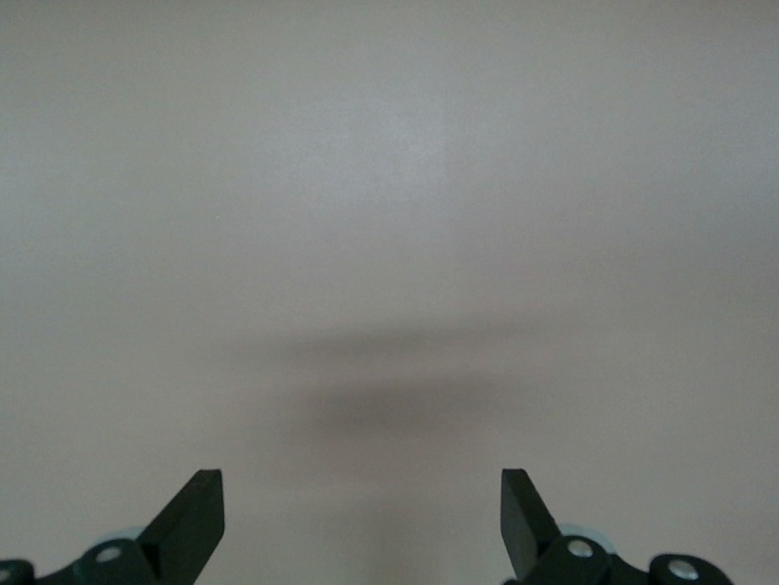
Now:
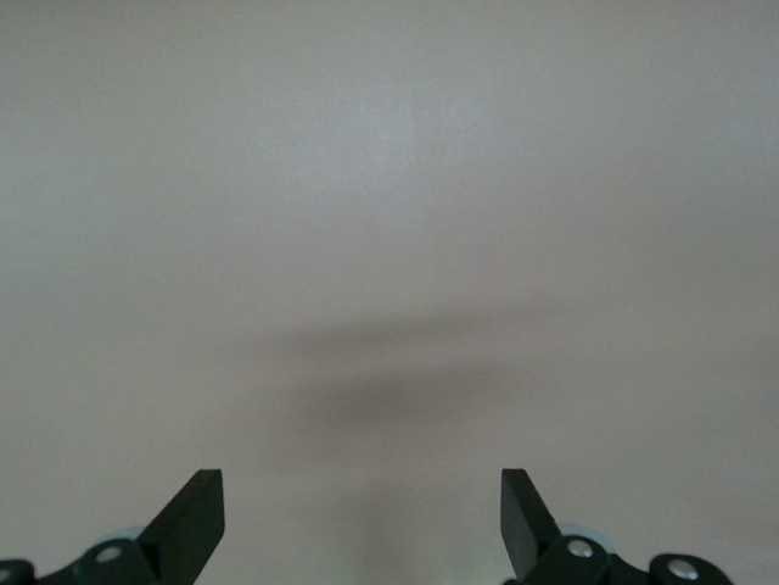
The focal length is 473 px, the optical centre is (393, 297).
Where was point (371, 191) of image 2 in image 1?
[398, 203]
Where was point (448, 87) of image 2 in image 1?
[480, 103]
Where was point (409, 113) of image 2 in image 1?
[440, 128]
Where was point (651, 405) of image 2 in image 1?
[666, 430]
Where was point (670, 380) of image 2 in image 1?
[685, 407]
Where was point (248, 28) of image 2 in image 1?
[285, 35]
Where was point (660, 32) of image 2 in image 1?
[693, 60]
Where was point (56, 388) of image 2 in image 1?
[67, 383]
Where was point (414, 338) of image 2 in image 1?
[432, 351]
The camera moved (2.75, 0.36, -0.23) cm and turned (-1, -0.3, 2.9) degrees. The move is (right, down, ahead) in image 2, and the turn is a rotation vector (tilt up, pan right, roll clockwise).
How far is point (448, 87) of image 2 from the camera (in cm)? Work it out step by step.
Match in image 1: (480, 103)
Lens distortion: small
Corrected for the turn = (480, 103) rotated by (1, 0.3, -2.9) degrees = (473, 89)
Parallax in x = 473 - 448 = 25 px
Pixels from centre = 473 - 393 = 80 px
Depth = (focal length · move right - pixels from centre · move ahead) / parallax = (473 · 2.75 - 80 · (-0.23)) / 25 = (1300.75 - (-18.4)) / 25 = 1319.15 / 25 = 52.8 cm
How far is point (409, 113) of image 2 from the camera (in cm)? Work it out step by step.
Match in image 1: (440, 128)
Lens distortion: small
Corrected for the turn = (440, 128) rotated by (1, 0.3, -2.9) degrees = (434, 116)
Parallax in x = 434 - 409 = 25 px
Pixels from centre = 434 - 393 = 41 px
Depth = (focal length · move right - pixels from centre · move ahead) / parallax = (473 · 2.75 - 41 · (-0.23)) / 25 = (1300.75 - (-9.43)) / 25 = 1310.18 / 25 = 52.4 cm
